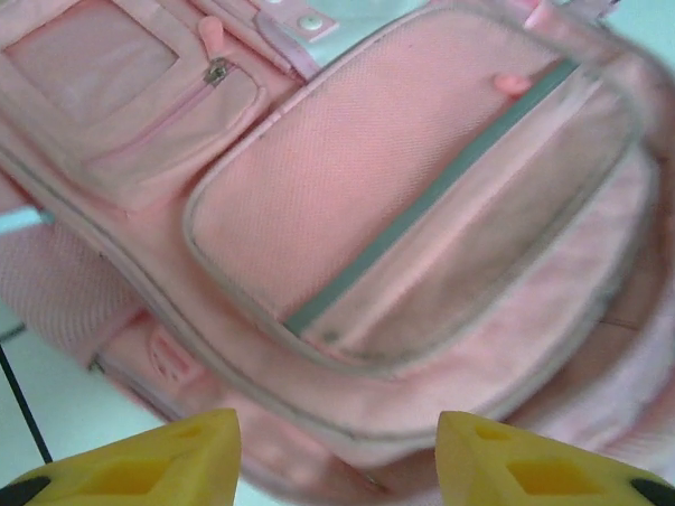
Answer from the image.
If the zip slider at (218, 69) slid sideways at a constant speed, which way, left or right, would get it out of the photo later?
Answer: Right.
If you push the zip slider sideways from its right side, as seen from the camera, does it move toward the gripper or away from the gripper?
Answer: Away from the gripper.
